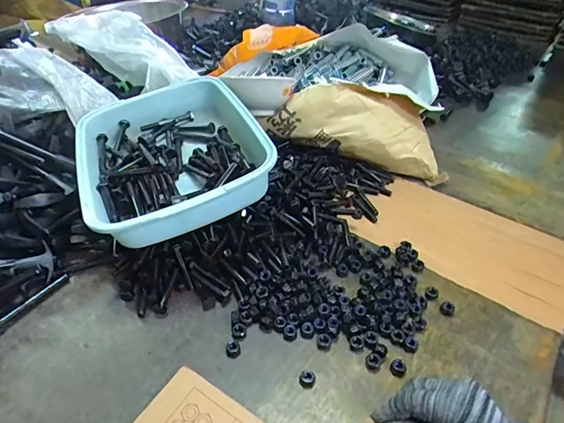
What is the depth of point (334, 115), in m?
0.734
